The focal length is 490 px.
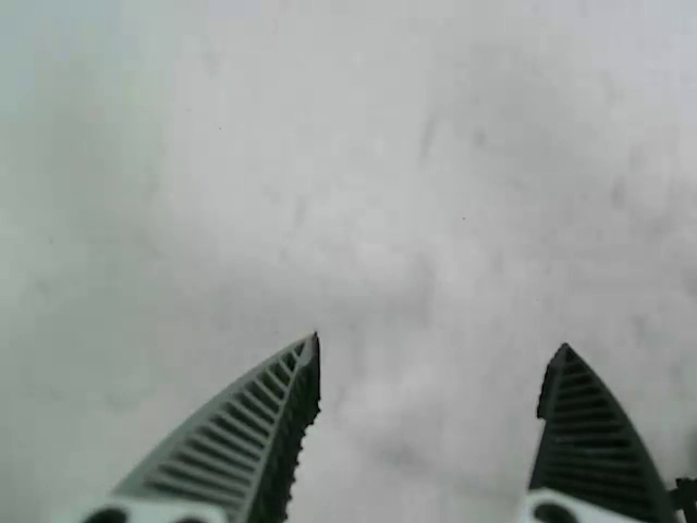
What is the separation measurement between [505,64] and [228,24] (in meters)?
0.092

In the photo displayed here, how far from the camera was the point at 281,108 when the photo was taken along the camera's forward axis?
0.163 m

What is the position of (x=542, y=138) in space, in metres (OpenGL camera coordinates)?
(0.064, 0.036, -0.155)

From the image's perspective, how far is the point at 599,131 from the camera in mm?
154

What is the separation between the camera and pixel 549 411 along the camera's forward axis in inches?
4.53

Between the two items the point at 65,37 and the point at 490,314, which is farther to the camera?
the point at 65,37

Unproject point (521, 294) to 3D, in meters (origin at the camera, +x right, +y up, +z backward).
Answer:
(0.056, -0.012, -0.152)

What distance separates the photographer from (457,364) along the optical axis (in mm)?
151

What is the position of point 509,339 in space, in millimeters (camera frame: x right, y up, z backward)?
(52, -25, -151)

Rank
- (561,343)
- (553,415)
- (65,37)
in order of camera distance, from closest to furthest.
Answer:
1. (553,415)
2. (561,343)
3. (65,37)

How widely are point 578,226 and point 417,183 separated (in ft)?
0.166

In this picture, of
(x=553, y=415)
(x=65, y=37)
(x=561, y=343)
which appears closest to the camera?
(x=553, y=415)

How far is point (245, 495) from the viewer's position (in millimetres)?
83

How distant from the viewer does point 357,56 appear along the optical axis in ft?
0.533

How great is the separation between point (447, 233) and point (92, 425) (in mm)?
128

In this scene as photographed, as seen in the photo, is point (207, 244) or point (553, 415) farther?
point (207, 244)

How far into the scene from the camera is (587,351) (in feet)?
0.489

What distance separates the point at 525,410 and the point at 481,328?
0.088 feet

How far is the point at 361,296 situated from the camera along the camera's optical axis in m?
0.155

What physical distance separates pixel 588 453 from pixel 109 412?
13.7cm

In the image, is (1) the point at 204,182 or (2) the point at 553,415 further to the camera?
(1) the point at 204,182

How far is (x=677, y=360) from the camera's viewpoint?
0.482 ft

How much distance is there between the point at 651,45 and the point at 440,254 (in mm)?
94
